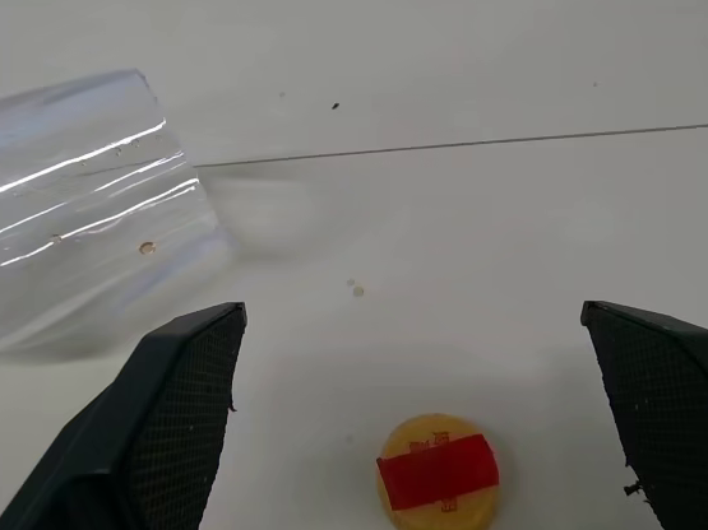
cap (x, y) ... 436,478
farther of point 165,440 and point 306,222 ... point 306,222
